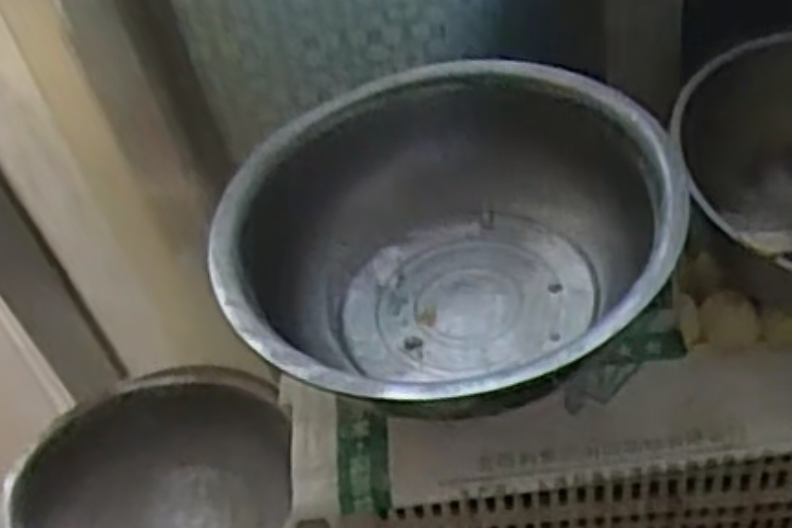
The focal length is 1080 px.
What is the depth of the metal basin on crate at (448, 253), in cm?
81.5
